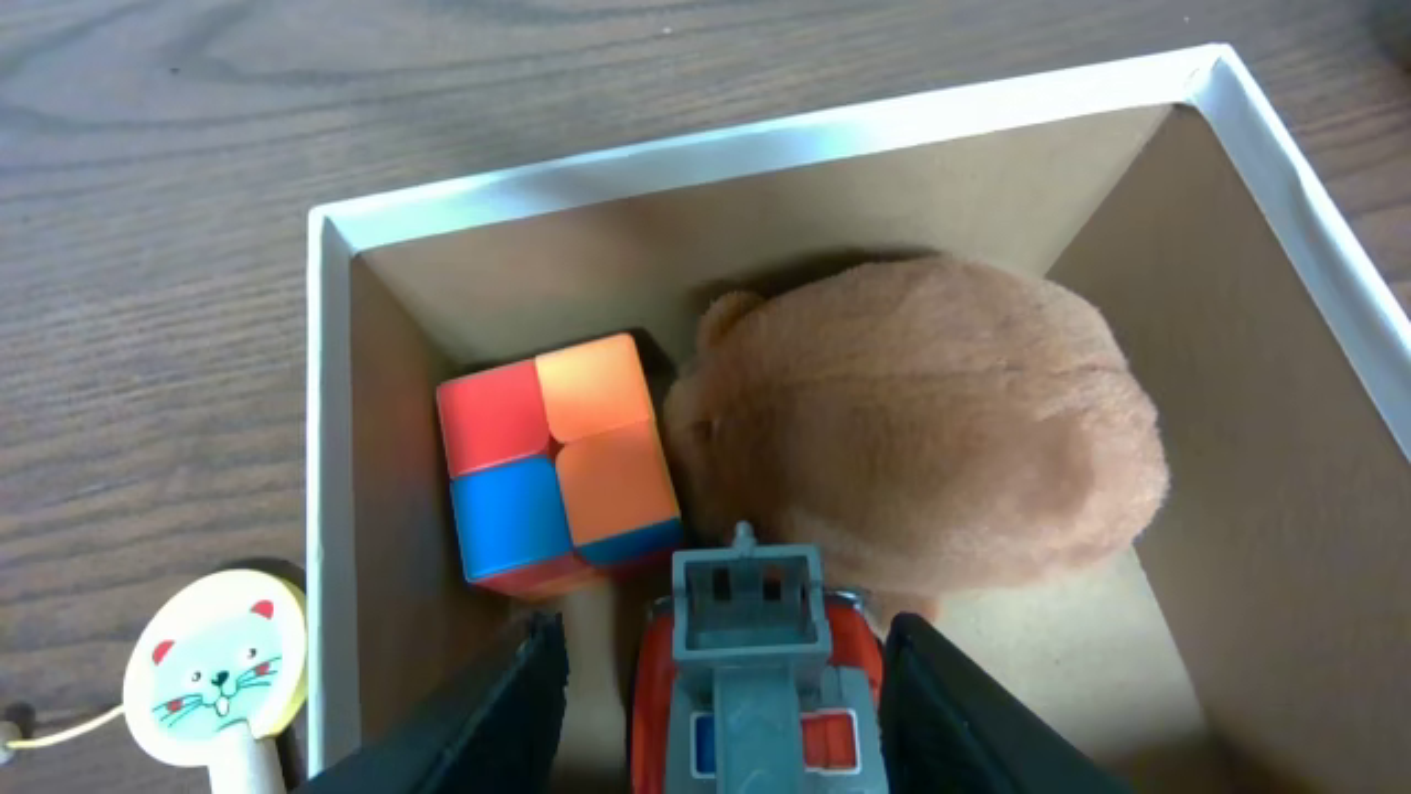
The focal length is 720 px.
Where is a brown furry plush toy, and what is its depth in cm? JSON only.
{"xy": [913, 415], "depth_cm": 13.1}
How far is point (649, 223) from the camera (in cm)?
15.7
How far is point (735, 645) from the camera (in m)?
0.122
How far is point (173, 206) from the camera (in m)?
0.261
